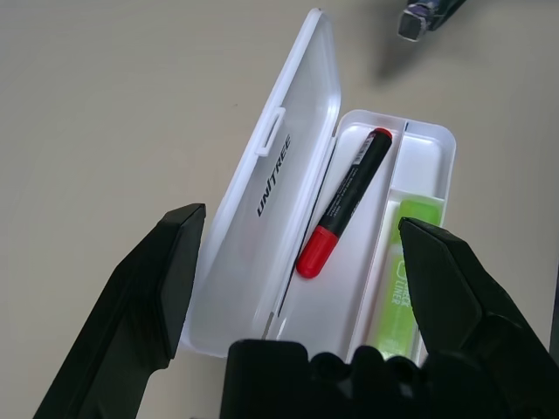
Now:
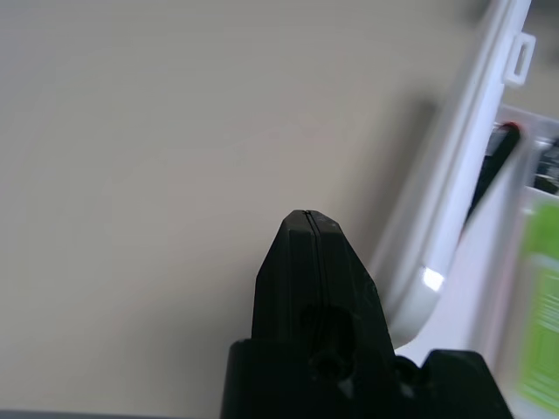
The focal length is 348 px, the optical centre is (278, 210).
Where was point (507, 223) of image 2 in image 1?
[376, 220]
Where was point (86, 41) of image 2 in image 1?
[13, 103]
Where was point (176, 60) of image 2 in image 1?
[98, 110]
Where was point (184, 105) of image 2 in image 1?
[110, 155]
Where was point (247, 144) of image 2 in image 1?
[166, 184]
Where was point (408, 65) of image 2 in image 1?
hidden
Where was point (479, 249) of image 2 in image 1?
[354, 245]
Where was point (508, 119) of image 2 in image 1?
[380, 123]
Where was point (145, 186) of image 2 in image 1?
[88, 238]
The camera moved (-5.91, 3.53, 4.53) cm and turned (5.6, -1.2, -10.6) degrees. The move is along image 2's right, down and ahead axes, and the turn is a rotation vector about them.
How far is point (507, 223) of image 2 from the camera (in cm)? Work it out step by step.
In image 1: (376, 220)
Lens distortion: small
With the camera's turn undone = (376, 220) rotated by (-5.6, 1.2, 10.6) degrees = (378, 273)
Parallax in x = 378 − 507 = -129 px
Pixels from centre = 378 − 278 = 100 px
Depth = (focal length × move right − pixels from centre × move ahead) / parallax = (348 × (-5.91) − 100 × 4.53) / (-129) = (-2056.68 − 453) / (-129) = -2509.68 / (-129) = 19.5 cm
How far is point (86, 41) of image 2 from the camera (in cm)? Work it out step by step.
In image 1: (13, 103)
Lens distortion: small
With the camera's turn undone = (13, 103) rotated by (-5.6, 1.2, 10.6) degrees = (52, 97)
Parallax in y = 97 − 41 = 56 px
Pixels from centre = 97 − 210 = -113 px
Depth = (focal length × move down − pixels from centre × move ahead) / parallax = (348 × 3.53 − (-113) × 4.53) / 56 = (1228.44 − (-511.89)) / 56 = 1740.33 / 56 = 31.1 cm
